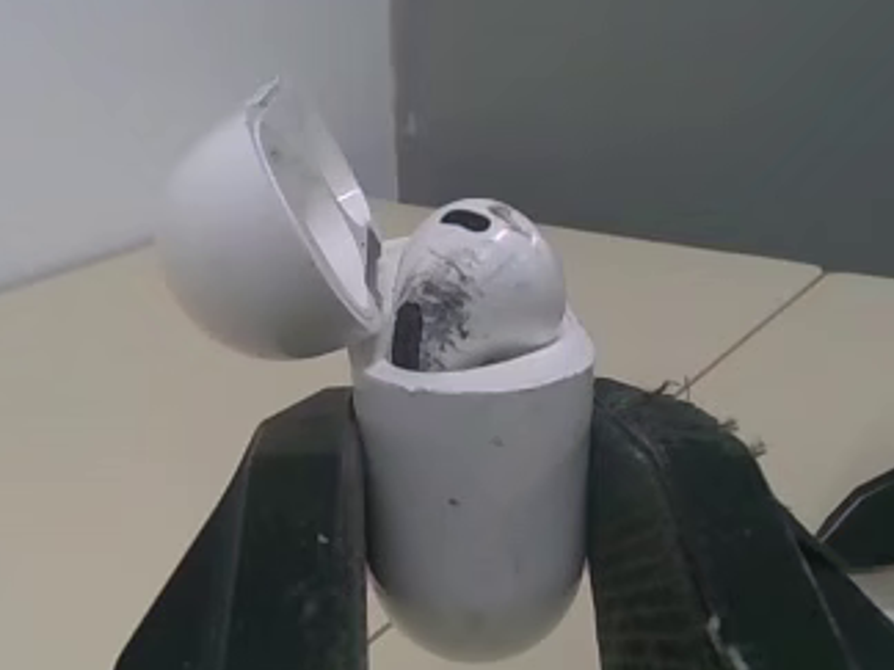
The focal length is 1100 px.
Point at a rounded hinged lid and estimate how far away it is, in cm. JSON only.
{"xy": [249, 221], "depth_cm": 7.8}
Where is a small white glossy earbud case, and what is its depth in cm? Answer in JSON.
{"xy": [470, 494], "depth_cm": 8.1}
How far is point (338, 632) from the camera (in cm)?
6.4
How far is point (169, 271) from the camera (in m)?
0.084
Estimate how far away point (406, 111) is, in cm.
90.5
